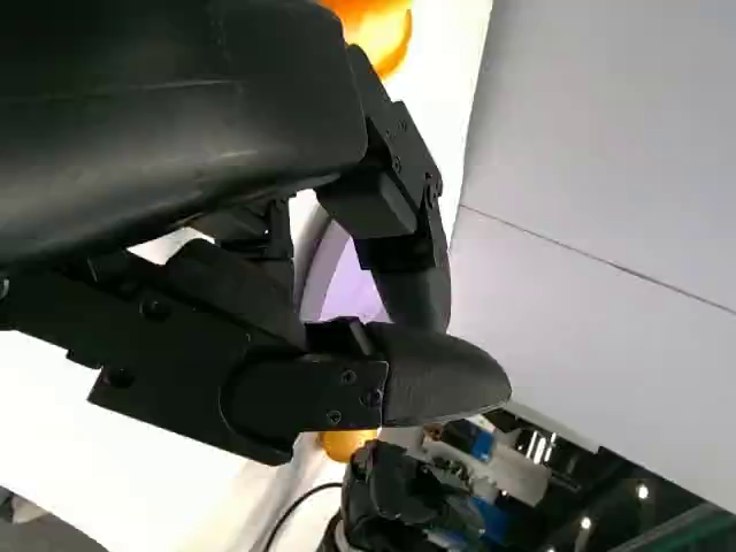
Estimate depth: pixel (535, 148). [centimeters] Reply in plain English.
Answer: About 56.4 cm from the camera.
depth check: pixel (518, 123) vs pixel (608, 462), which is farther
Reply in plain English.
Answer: The farther one is pixel (608, 462).
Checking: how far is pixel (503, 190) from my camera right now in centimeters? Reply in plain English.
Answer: 63.3 cm or so.
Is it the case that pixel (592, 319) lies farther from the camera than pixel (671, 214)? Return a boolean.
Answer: true
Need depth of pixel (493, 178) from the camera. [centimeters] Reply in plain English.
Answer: Its depth is about 63.0 cm.
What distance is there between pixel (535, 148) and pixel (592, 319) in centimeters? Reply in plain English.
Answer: It comes to 28.4 cm.
